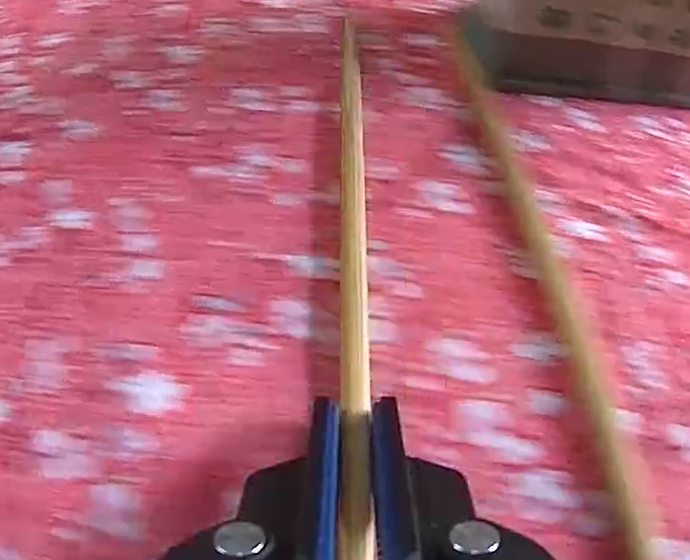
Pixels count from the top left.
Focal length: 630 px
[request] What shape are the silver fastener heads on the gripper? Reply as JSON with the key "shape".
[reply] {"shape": "round"}
[request] I'm trying to figure out if the wooden chopstick located at (353,234) or the point at (640,478) is closer to the camera. Which? Tell me briefly.
[reply] Closer: the point at (640,478)
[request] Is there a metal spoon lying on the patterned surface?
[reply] No, there is no spoon in view.
[request] For this image, determine the depth of the point at (131,40). Tell me briefly.
[reply] Its depth is about 8.3 inches.
[request] Guess how far the point at (105,507) is from the lens. Tell me briefly.
[reply] It's 4.5 inches away.
[request] Roughly how far is the point at (90,294) from the wooden chopstick located at (353,234) in the actual scene? Tell me briefly.
[reply] Approximately 2.6 inches.
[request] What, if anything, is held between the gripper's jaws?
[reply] The gripper is holding a thin wooden stick.
